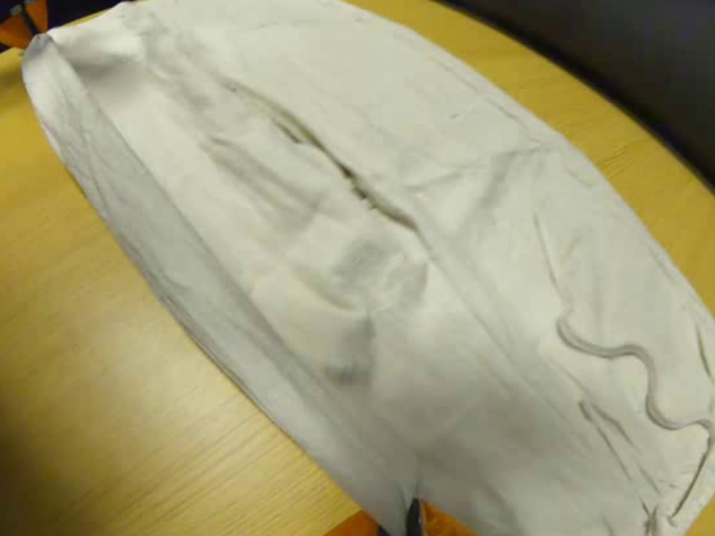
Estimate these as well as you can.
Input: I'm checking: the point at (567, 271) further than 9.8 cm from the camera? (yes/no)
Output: yes
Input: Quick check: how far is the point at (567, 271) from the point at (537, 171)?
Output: 9.6 cm
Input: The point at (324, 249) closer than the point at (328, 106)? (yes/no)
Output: yes
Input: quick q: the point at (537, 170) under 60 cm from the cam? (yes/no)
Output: yes
